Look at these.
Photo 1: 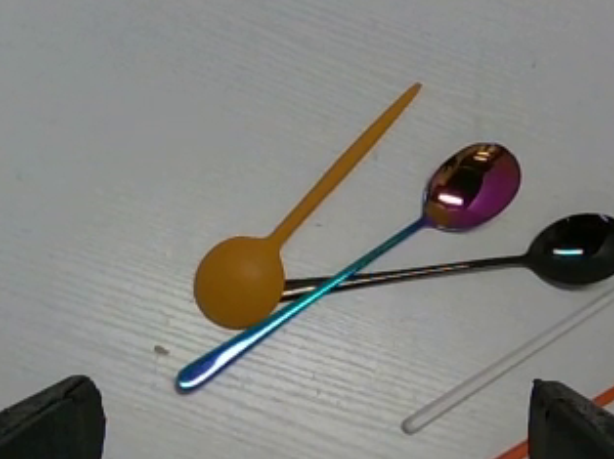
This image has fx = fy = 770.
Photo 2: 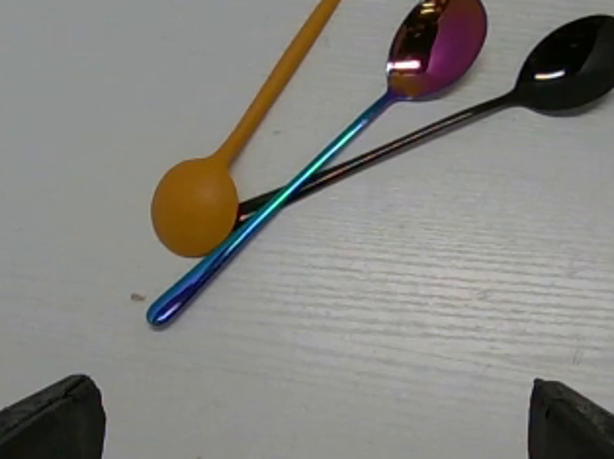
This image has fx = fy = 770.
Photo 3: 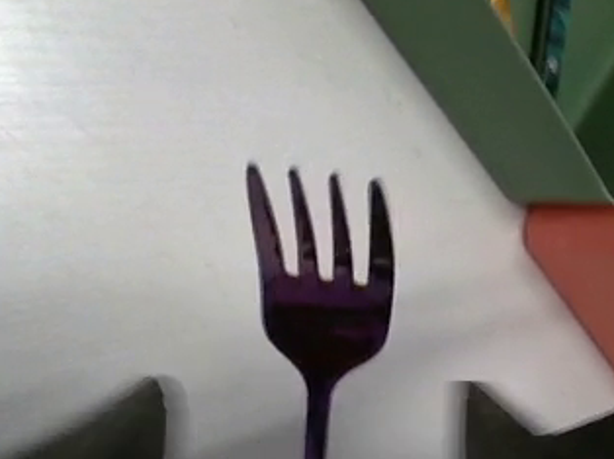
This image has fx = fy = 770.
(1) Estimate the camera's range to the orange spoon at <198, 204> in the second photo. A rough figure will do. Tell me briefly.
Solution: The orange spoon at <198, 204> in the second photo sits about 35 cm away.
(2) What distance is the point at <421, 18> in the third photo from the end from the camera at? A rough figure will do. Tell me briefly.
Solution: I'd say 45 cm.
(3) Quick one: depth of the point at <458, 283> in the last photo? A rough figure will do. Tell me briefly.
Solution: That's 36 cm.
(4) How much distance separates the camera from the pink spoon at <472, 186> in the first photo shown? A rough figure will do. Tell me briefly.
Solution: The pink spoon at <472, 186> in the first photo shown sits about 39 cm away.
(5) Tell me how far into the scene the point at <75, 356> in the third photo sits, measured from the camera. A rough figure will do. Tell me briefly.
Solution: Depth: 26 cm.
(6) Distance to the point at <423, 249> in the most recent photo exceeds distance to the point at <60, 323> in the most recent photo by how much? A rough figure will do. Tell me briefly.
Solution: Something like 9 cm.
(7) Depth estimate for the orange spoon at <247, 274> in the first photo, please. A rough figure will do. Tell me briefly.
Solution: About 37 cm.
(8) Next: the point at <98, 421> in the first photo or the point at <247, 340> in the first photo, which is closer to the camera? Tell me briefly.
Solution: Going with the point at <98, 421> in the first photo.
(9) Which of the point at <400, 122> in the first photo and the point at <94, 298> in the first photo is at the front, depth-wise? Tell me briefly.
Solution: That would be the point at <94, 298> in the first photo.
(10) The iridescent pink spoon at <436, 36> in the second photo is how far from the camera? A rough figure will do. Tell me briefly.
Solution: Around 35 cm.
